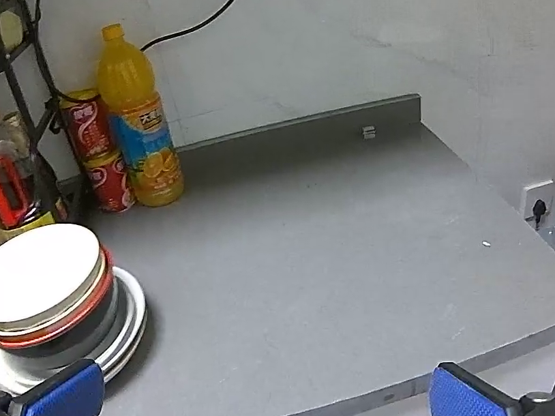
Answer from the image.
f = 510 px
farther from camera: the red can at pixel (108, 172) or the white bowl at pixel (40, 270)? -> The red can.
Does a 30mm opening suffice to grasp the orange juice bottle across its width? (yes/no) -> No.
